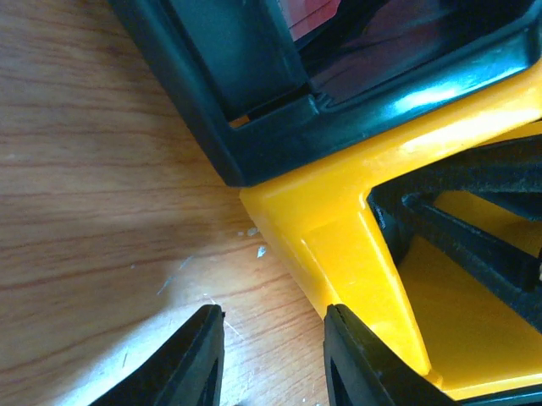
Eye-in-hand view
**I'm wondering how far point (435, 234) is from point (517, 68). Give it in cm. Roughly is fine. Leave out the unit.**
8

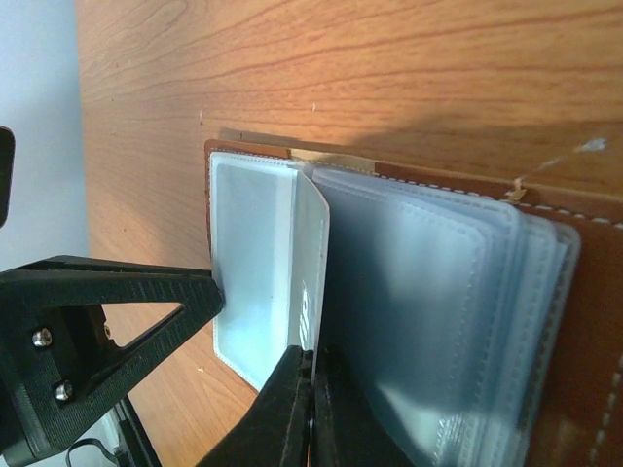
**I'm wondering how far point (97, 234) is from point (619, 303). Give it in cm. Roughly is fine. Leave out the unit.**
47

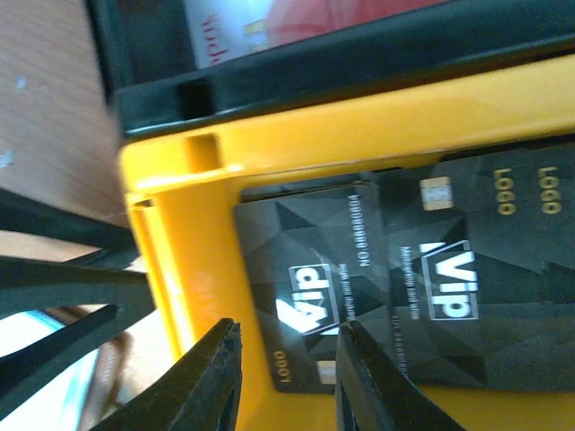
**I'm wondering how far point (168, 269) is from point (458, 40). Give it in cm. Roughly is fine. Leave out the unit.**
10

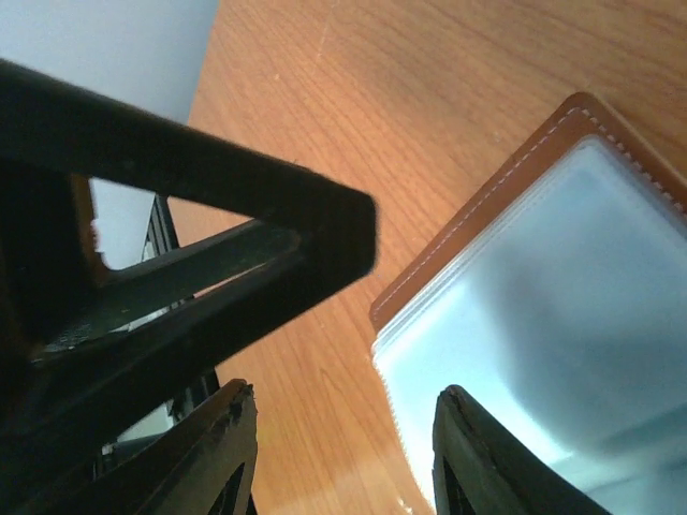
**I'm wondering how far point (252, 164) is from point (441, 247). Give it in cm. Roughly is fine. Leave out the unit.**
9

